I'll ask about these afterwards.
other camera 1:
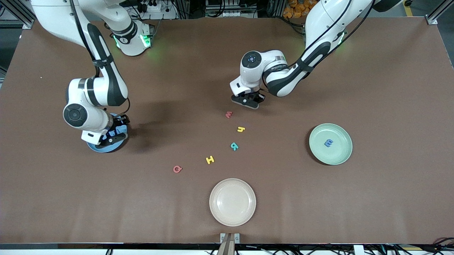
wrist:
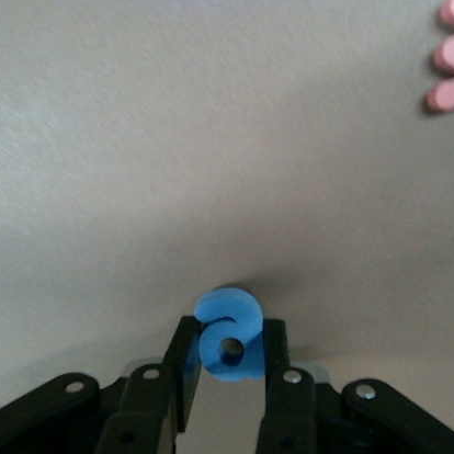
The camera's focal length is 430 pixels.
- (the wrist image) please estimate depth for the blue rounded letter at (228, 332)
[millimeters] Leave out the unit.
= 149
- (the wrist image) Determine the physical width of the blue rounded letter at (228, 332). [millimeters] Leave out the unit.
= 22
